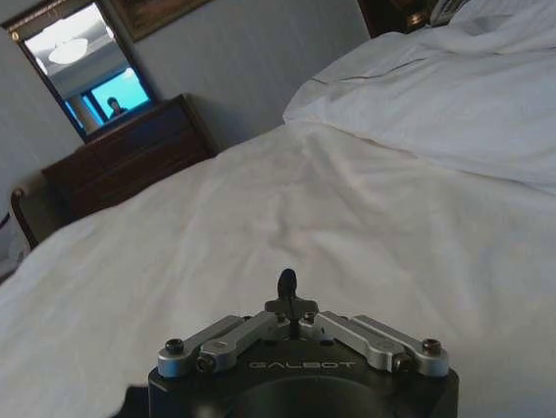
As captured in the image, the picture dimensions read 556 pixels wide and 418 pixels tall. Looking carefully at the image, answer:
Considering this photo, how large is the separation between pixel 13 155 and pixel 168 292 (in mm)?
3319

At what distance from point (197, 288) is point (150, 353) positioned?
98mm

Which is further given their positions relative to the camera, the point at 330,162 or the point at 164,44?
the point at 164,44

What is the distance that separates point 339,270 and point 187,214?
475mm

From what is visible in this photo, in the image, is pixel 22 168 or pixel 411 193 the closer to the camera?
pixel 411 193

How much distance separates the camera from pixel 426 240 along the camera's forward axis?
0.363 m

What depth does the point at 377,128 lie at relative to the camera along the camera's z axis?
624 mm

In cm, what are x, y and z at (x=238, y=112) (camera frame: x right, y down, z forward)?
(-32.9, -80.8, 323.7)

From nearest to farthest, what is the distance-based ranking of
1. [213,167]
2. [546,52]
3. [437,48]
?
[546,52], [437,48], [213,167]

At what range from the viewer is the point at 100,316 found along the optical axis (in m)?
0.534

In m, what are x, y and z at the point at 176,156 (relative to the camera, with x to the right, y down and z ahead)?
(-0.743, -0.381, 2.800)

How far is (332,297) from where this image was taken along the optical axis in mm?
355

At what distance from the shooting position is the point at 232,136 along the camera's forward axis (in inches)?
129.61

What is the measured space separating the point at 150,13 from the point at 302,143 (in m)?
2.641

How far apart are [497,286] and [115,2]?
131.23 inches

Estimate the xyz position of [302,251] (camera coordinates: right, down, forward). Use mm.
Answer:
(28, 49, 443)

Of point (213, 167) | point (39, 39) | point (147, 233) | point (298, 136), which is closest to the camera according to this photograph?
point (147, 233)

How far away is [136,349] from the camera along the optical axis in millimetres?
417

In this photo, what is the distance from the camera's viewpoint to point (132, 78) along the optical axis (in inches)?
118.89

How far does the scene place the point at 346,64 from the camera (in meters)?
1.235

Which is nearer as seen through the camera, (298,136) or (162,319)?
(162,319)

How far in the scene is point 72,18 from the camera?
9.293 ft

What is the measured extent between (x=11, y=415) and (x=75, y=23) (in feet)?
10.380
